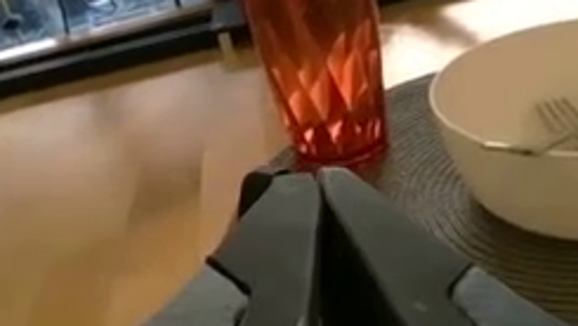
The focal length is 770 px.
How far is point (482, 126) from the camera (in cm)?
44.2
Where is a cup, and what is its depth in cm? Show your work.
Pixel: (317, 36)
Edges: (253, 38), (378, 26)
Apparent size = sqrt((378 - 253)^2 + (38 - 26)^2) = 126 px
Actual size ≈ 7.6 cm
Distance from the camera = focal length * actual size / apparent size = 770 * 7.6 / 126 = 46.4 cm
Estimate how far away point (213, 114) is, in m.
0.635
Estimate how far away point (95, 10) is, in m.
3.189
